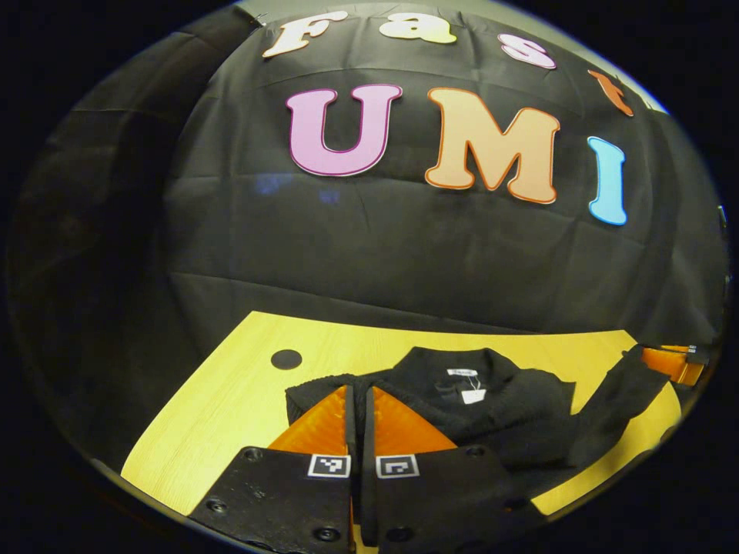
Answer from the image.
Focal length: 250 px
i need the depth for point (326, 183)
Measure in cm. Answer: 56
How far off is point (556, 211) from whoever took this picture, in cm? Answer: 45
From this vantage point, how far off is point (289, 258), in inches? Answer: 24
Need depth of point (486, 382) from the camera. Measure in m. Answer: 0.30
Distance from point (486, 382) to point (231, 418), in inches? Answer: 14
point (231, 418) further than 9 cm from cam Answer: yep
